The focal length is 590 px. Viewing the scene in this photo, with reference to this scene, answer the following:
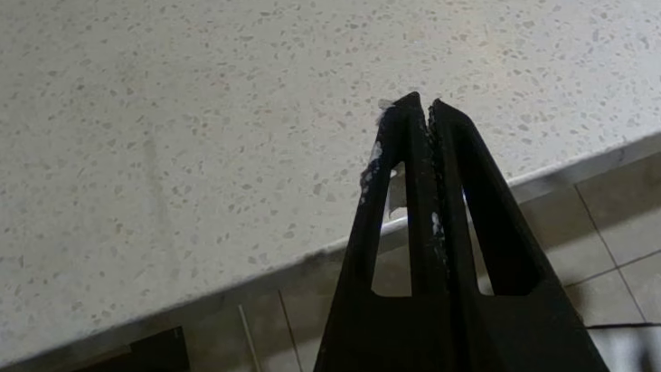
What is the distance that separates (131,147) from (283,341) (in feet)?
2.865

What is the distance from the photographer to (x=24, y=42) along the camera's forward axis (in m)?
0.308

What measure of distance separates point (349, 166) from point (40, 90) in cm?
15.8

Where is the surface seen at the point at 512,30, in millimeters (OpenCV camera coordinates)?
(91, -78, 288)

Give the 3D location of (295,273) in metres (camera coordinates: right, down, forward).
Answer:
(-0.015, 0.038, 0.263)

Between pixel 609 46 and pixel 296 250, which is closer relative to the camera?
pixel 296 250

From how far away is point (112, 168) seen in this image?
0.279 meters

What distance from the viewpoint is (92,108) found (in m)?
0.291

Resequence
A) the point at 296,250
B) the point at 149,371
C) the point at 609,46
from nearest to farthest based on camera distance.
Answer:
the point at 296,250 < the point at 609,46 < the point at 149,371

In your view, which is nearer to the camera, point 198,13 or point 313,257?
point 313,257

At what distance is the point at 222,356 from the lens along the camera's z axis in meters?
1.102

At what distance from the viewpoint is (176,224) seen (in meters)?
0.267

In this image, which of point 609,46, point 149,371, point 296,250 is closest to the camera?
point 296,250

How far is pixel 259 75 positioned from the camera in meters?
0.289

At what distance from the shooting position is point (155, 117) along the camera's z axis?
0.938 feet

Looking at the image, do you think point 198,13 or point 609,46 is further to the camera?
point 198,13

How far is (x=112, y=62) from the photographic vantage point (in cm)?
29.9

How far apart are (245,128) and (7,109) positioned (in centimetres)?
11.7

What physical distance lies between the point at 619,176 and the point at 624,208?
0.213 feet

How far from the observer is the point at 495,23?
290 millimetres

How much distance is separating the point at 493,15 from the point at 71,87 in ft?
0.698

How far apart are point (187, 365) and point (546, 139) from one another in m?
0.955

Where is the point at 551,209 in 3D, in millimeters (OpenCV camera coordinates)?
(427, 45, 1128)
